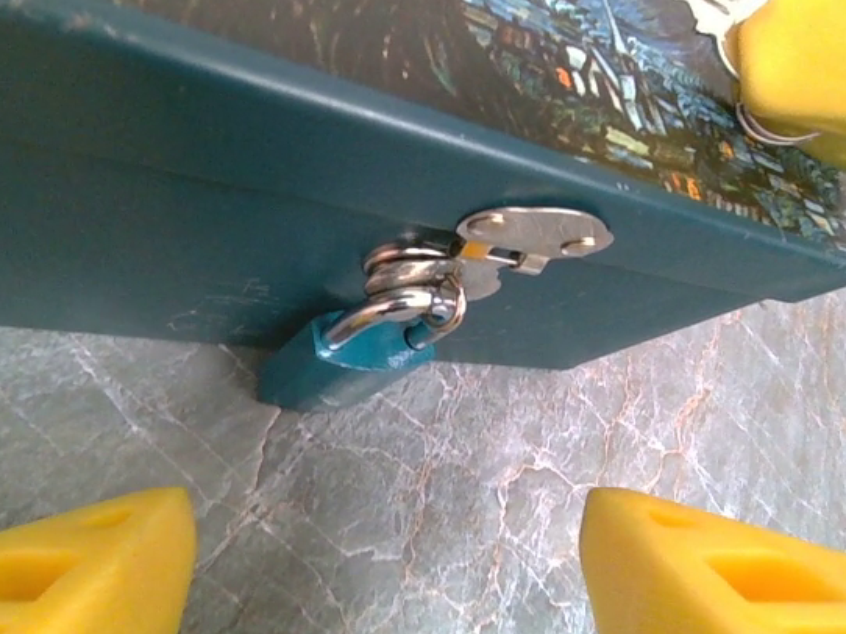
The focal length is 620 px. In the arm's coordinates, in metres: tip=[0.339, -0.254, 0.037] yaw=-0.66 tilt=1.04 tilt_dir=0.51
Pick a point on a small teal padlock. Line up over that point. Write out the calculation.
Small teal padlock: pixel (353, 359)
Going straight down, the gripper lands at: (311, 530)
Offset right in the image: about -0.007 m, ignoring height (the point only appears right of the landing spot because of the viewpoint)
Offset up in the image: about 0.024 m
Image right, in the arm's axes = (cos(yaw), sin(yaw)) = (cos(-0.66), sin(-0.66)) = (0.790, -0.613)
Image up, in the arm's axes = (-sin(yaw), cos(yaw)) = (0.613, 0.790)
Move = offset right * image right + offset up * image up = -0.007 * (0.790, -0.613) + 0.024 * (0.613, 0.790) = (0.009, 0.023) m
Target = tip + move = (0.339, -0.254) + (0.009, 0.023) = (0.348, -0.231) m
Length of the move = sqrt(0.009^2 + 0.023^2) = 0.025 m
Lined up before the move (within 0.02 m)? 0.025 >= 0.02, so no
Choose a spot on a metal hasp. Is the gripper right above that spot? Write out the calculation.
Metal hasp: pixel (536, 233)
Going straight down, the gripper lands at: (311, 530)
Offset right in the image: about -0.004 m
Offset up in the image: about 0.028 m
Image right, in the arm's axes = (cos(yaw), sin(yaw)) = (cos(-0.66), sin(-0.66)) = (0.790, -0.613)
Image up, in the arm's axes = (-sin(yaw), cos(yaw)) = (0.613, 0.790)
Move = offset right * image right + offset up * image up = -0.004 * (0.790, -0.613) + 0.028 * (0.613, 0.790) = (0.014, 0.025) m
Target = tip + move = (0.339, -0.254) + (0.014, 0.025) = (0.353, -0.229) m
Length of the move = sqrt(0.014^2 + 0.025^2) = 0.029 m
Lined up (within 0.02 m)? 0.029 >= 0.02, so no
